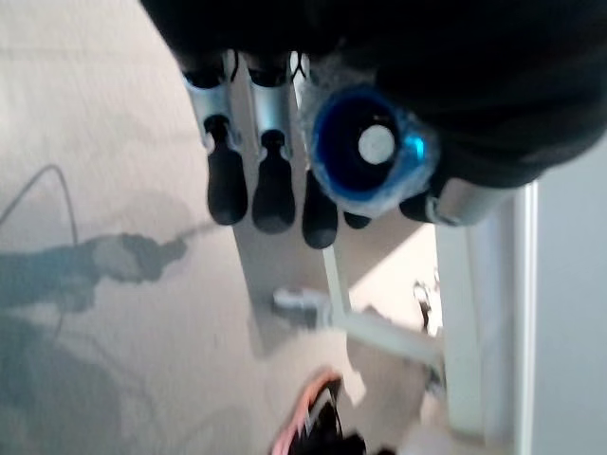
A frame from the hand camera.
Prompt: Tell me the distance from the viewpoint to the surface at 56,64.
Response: 40.8 centimetres

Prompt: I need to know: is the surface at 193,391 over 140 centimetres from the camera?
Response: no

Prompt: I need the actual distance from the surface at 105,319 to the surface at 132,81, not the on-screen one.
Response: 37.3 centimetres

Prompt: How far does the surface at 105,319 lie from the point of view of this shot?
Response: 46.3 centimetres

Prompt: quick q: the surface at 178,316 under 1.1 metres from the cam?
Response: yes

